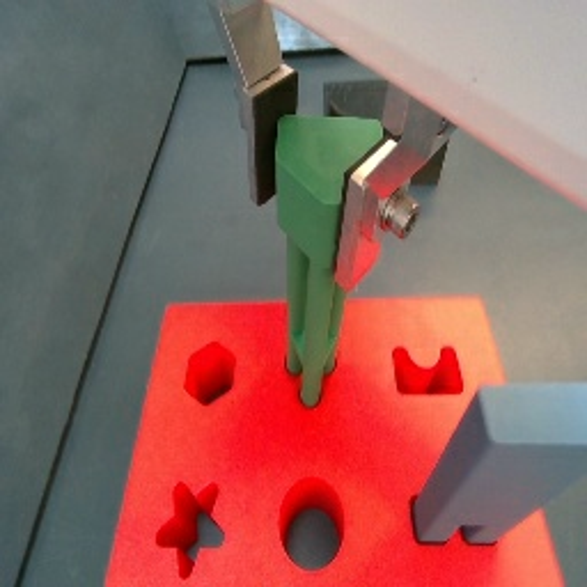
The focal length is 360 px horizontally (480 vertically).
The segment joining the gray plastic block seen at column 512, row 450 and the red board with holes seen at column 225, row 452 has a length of 15 cm.
